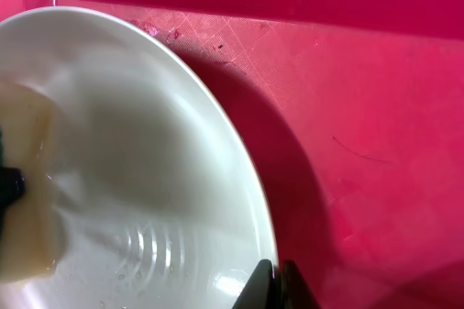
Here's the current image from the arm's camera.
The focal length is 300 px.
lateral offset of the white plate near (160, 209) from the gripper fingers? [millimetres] 49 millimetres to the left
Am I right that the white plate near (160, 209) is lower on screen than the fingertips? no
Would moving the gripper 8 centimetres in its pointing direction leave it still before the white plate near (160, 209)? no
